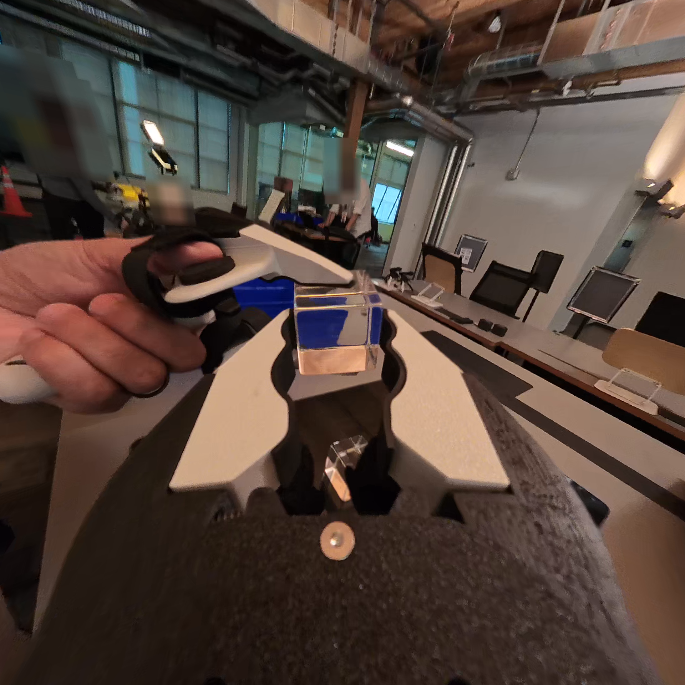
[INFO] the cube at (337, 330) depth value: 0.13 m
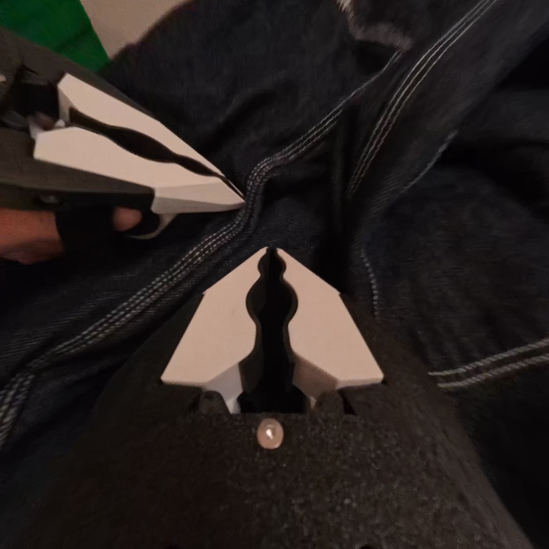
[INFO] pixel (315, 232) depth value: 0.15 m
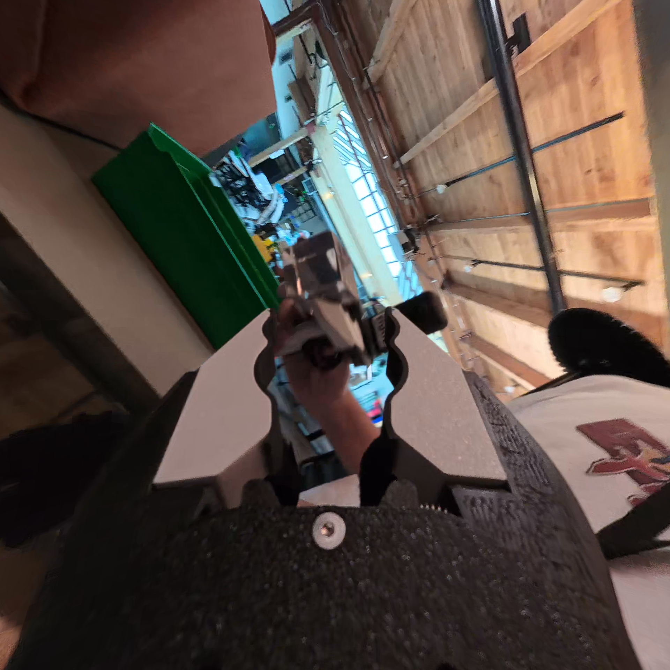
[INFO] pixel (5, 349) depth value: 0.17 m
